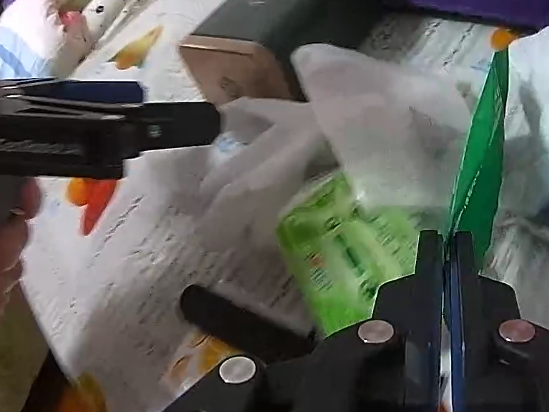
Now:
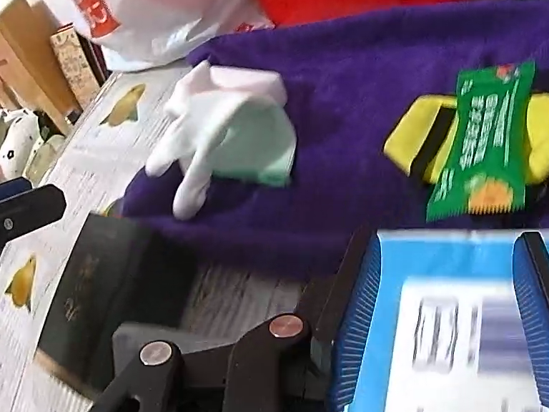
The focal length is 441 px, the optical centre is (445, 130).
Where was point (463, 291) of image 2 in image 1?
out of view
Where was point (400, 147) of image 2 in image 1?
out of view
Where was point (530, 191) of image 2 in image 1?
out of view
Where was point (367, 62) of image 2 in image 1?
out of view
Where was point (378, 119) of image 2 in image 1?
out of view
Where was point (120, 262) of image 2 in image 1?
out of view
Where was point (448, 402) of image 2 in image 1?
out of view
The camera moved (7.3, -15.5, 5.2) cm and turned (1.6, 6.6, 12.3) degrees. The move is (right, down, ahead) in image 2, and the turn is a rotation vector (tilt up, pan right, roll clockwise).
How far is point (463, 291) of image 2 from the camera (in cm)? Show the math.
Match in image 1: out of view, so can't triangulate
Depth: about 16.8 cm
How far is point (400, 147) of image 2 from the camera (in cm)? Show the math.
Match in image 1: out of view, so can't triangulate
Depth: about 26.5 cm
